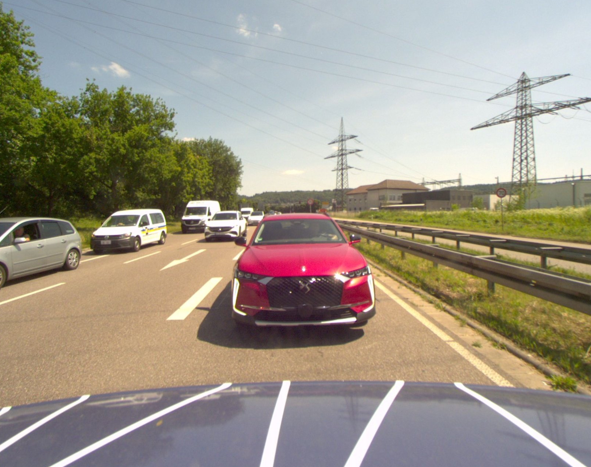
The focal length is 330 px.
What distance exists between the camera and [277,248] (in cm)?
626

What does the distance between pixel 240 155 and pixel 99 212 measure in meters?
25.3

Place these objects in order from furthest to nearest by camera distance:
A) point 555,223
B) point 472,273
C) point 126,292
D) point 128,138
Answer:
point 555,223
point 128,138
point 126,292
point 472,273

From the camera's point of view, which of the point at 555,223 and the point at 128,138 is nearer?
the point at 128,138

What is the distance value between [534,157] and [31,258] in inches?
2605

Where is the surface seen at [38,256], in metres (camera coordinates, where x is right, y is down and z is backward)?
(-6.41, 0.57, -8.19)

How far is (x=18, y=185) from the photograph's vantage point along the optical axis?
28482 millimetres

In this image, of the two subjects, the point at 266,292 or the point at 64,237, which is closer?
the point at 266,292

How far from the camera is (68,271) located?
9396 millimetres

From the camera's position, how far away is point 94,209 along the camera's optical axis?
131ft

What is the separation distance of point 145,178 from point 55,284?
16564mm

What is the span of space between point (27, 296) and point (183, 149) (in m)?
27.9

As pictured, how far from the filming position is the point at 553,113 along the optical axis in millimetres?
52717

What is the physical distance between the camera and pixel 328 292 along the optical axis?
3803 millimetres

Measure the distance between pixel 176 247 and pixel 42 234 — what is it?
24.9 feet

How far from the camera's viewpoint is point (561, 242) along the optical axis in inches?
751

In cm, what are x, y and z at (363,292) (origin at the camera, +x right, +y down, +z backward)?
(78, 68, -396)

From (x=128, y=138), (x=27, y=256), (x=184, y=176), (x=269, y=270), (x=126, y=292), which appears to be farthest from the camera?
(x=184, y=176)

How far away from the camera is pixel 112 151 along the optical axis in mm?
20054

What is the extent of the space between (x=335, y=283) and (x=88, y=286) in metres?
6.78

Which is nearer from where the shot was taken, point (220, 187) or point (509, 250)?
point (509, 250)

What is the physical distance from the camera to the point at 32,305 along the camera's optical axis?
6468 mm

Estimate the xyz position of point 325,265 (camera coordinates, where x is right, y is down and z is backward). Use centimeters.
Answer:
(38, 41, -437)
